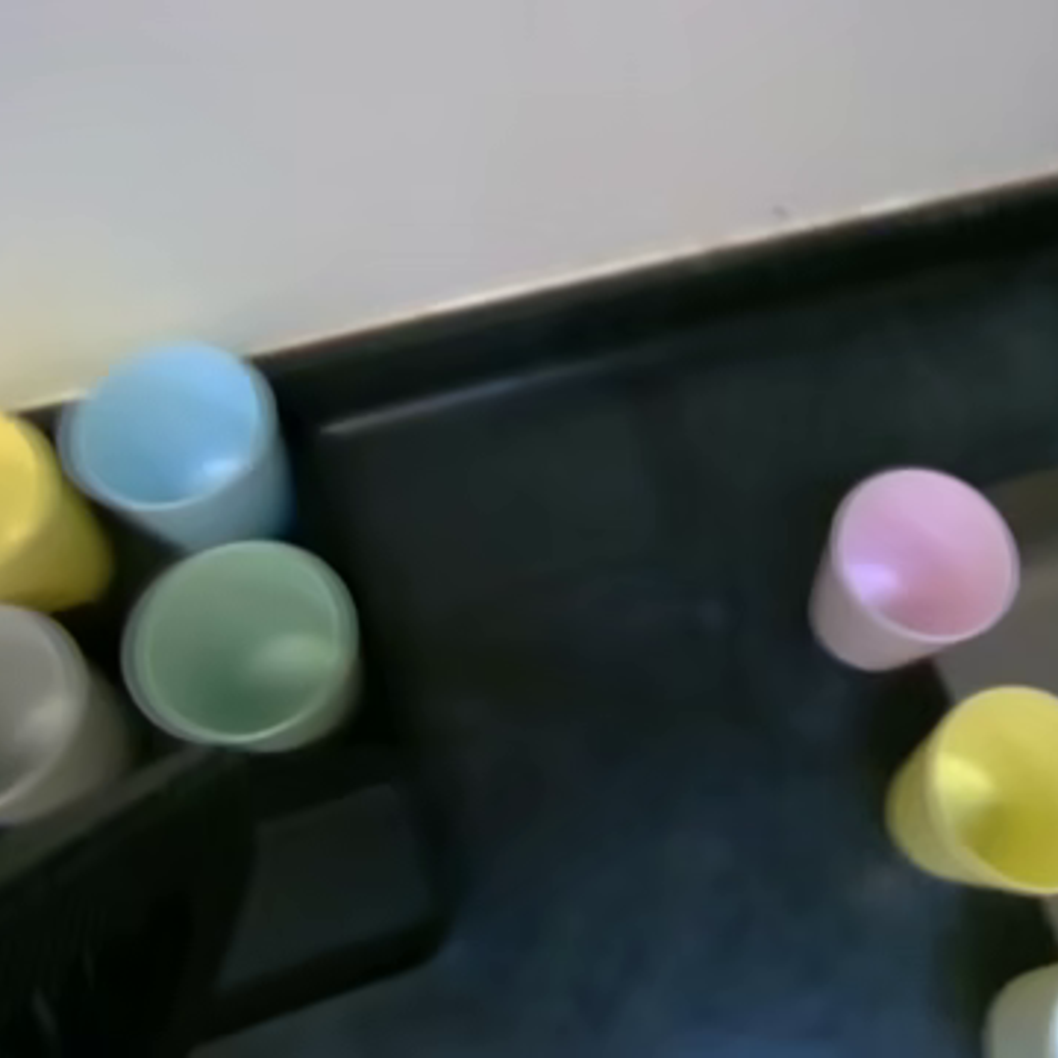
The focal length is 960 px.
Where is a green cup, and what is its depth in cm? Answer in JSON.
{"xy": [239, 639], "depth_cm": 38.6}
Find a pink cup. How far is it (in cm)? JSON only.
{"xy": [915, 565], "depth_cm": 42.7}
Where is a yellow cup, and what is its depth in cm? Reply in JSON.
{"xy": [1009, 792], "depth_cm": 39.1}
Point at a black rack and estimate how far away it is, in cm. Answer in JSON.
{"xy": [336, 862], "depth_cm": 39.1}
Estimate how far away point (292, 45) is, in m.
0.326
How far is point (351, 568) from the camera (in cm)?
44.3
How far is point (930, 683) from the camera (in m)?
0.451
